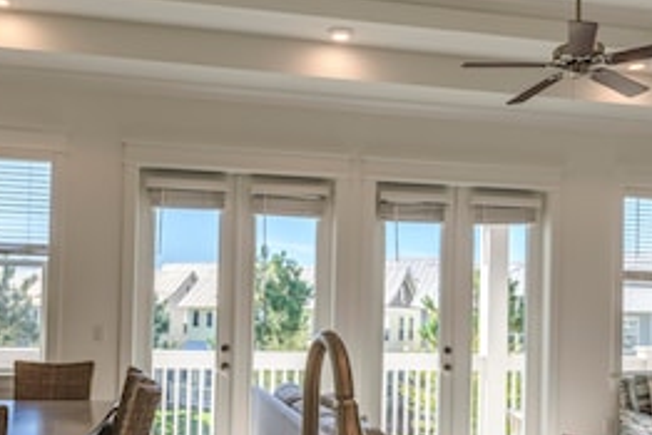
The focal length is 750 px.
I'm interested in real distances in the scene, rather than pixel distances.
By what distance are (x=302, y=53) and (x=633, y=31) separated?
2128 millimetres

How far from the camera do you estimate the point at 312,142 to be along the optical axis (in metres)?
5.51

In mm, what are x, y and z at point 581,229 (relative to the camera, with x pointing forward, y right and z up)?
(5886, 1994, -120)

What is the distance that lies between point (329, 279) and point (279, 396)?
4.96ft

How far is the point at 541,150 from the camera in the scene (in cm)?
589

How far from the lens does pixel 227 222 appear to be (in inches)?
211

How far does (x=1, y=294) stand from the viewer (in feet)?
16.2

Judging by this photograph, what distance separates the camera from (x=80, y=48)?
4.68 m

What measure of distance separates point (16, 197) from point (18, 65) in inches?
33.3

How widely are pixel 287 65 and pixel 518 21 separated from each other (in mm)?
1461

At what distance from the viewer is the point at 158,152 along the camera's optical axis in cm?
524

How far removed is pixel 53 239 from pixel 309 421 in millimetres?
4430

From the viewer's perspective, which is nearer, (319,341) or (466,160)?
(319,341)

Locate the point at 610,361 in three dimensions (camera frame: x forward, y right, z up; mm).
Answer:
(5781, 2240, -1148)

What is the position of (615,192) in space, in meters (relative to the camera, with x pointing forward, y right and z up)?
(5.98, 2.29, 0.17)

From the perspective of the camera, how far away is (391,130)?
567cm

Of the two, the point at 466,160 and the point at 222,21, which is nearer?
the point at 222,21

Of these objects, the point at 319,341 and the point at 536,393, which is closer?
the point at 319,341

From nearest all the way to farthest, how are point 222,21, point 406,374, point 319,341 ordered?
1. point 319,341
2. point 222,21
3. point 406,374

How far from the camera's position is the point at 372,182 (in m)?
5.59

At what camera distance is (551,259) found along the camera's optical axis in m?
5.81

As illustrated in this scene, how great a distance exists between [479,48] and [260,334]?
2435mm

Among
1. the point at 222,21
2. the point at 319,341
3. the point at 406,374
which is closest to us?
the point at 319,341
